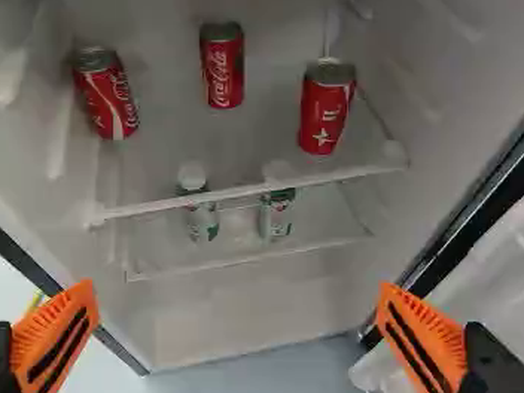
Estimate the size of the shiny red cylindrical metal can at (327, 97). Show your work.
True size ≈ 10.8 cm
Opposite edges: (322, 153), (331, 58)
Apparent size = √((331 - 322)² + (153 - 58)²) = 95 px
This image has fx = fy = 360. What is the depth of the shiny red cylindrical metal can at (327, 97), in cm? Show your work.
Distance = focal length · true size / apparent size = 360 · 10.8 / 95 = 40.9 cm
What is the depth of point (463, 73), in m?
0.331
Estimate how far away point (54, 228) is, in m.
0.328
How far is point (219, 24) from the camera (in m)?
0.454
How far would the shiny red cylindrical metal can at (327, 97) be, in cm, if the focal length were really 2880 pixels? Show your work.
Distance = focal length · true size / apparent size = 2880 · 10.8 / 95 = 327.4 cm
